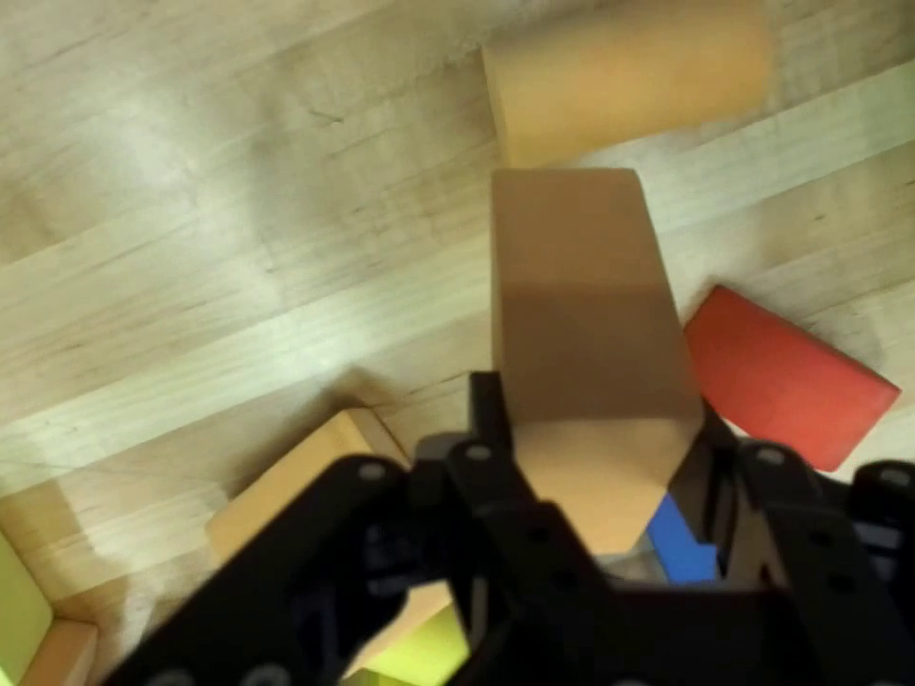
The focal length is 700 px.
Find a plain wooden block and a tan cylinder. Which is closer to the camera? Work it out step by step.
Plain wooden block: at (353, 432), depth: about 23.9 cm
Tan cylinder: at (636, 70), depth: about 18.8 cm
Compare the depths: 18.8 < 23.9
Answer: tan cylinder
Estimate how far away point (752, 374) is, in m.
0.234
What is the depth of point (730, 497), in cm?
12.8
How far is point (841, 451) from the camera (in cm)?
24.1
